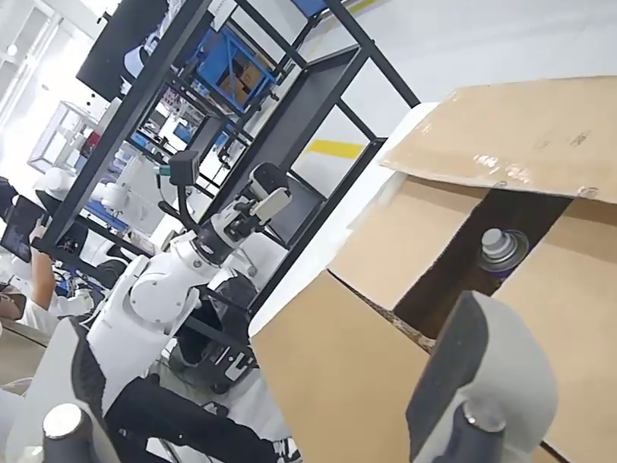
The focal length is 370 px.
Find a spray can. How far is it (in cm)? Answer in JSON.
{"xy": [502, 247], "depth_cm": 31.0}
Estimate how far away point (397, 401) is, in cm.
25.0
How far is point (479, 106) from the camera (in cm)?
33.8
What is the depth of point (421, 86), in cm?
192.2
